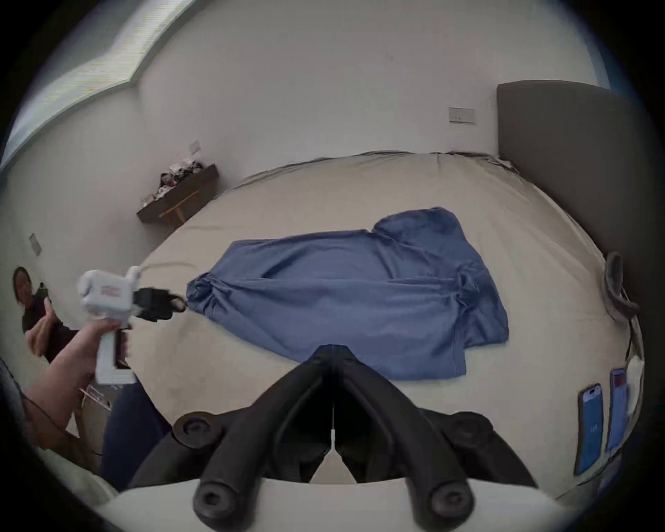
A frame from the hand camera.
The point at (x=438, y=330) lies at roughly ten inches from the camera.
Between the point at (x=260, y=148) and the point at (x=347, y=275), the one lying at greater depth is the point at (x=260, y=148).
The point at (x=263, y=239) has a depth from the camera of twenty-two inches.
The actual distance between the point at (x=263, y=239) and the point at (x=347, y=275) is close to twelve inches.
When the point at (x=237, y=226) and the point at (x=462, y=138) are compared by camera distance, the farther is the point at (x=462, y=138).
Seen from the camera, the point at (x=460, y=257) lies at a depth of fourteen inches.
Measured in 3D, the distance from the point at (x=460, y=257) to the point at (x=462, y=138) is forty-four inches.
